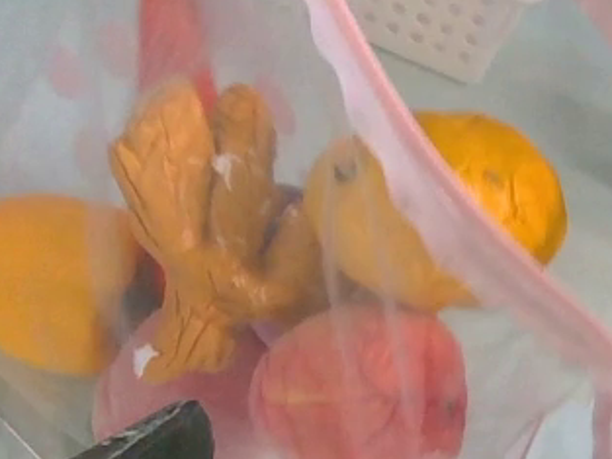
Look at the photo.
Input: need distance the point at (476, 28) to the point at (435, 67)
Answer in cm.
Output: In the real scene, the point at (476, 28) and the point at (435, 67) are separated by 4.4 cm, point to point.
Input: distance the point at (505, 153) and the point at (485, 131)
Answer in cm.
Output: The distance from the point at (505, 153) to the point at (485, 131) is 0.9 cm.
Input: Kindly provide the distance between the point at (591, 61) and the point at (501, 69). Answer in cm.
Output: A string stretched from the point at (591, 61) to the point at (501, 69) would measure 7.0 cm.
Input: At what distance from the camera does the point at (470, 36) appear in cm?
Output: Looking through the camera, the point at (470, 36) is about 48.4 cm away.
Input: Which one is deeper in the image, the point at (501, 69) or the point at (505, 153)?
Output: Between the point at (505, 153) and the point at (501, 69), the object deeper in the scene is the point at (501, 69).
